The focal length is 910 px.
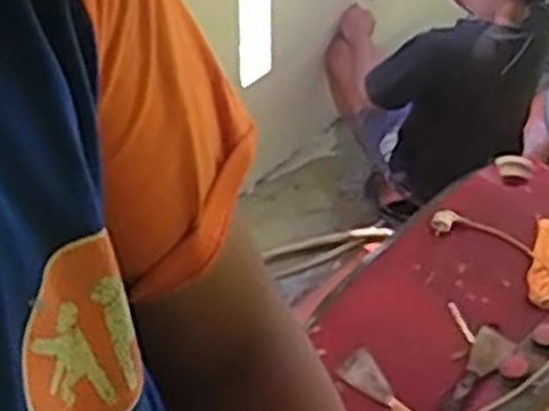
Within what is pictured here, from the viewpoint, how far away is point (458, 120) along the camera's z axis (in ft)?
7.370

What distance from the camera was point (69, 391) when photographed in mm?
306

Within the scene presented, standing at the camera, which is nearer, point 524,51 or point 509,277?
point 509,277

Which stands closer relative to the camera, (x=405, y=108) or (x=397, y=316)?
(x=397, y=316)

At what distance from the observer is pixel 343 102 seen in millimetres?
2590

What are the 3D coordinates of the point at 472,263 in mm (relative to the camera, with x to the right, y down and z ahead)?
(378, 112, 1732)

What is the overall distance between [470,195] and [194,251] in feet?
5.087

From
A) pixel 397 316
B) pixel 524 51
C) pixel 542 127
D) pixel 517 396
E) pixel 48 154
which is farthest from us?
pixel 542 127

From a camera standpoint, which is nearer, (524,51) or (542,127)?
(524,51)

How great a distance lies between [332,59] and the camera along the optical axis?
8.558 feet

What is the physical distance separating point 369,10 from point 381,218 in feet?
1.952

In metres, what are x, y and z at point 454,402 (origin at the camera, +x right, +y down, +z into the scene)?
(0.312, 0.343, 1.561)

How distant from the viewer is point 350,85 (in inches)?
99.48

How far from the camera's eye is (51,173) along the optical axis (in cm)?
27.1

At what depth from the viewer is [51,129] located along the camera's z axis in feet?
0.875

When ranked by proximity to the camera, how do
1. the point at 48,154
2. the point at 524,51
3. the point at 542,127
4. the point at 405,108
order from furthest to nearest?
the point at 542,127, the point at 405,108, the point at 524,51, the point at 48,154

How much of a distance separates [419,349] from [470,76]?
2.629ft

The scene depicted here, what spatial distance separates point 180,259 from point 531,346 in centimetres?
136.4

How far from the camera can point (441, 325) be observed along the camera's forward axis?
1676 mm

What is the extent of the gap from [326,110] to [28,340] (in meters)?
2.573

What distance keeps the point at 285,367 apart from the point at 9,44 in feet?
0.810

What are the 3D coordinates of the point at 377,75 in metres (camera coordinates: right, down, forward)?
(0.261, -0.328, 2.320)

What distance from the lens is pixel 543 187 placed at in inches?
72.82
